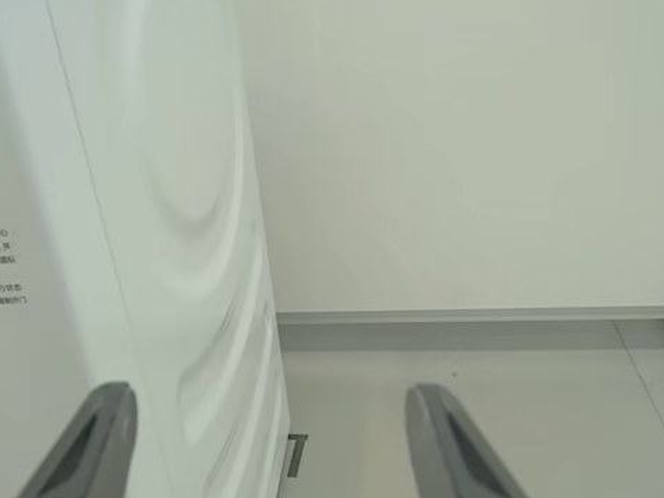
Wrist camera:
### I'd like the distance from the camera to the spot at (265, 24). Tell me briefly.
Approximately 86.6 cm.

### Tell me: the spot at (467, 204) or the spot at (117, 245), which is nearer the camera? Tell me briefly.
Going with the spot at (117, 245).

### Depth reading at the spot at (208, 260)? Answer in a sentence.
It's 53.6 cm away.

